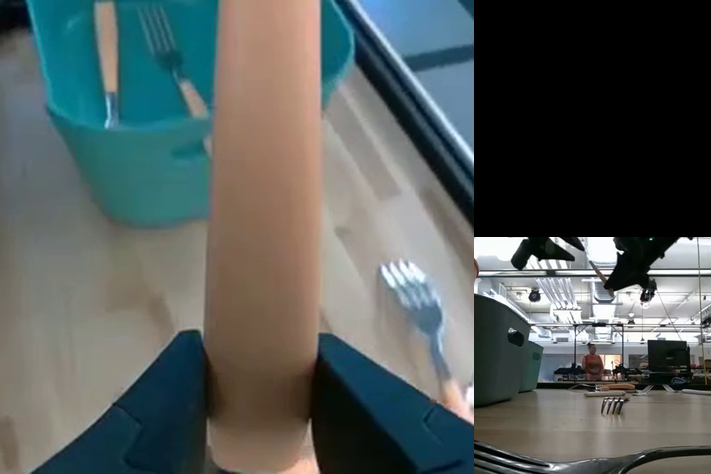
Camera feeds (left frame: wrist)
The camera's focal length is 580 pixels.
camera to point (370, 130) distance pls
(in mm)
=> 478 millimetres
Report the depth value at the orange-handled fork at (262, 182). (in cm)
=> 9.5 centimetres
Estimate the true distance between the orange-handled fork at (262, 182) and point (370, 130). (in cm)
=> 40.4 centimetres
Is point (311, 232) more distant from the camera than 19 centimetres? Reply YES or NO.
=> NO
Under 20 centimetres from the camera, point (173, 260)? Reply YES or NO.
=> NO
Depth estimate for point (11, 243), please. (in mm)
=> 398 millimetres
